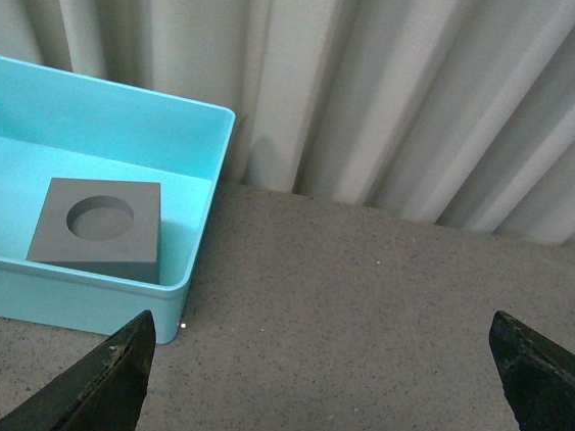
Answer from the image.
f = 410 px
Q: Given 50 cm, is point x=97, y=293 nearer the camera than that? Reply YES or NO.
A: YES
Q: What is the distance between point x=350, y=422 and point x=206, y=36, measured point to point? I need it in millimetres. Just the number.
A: 388
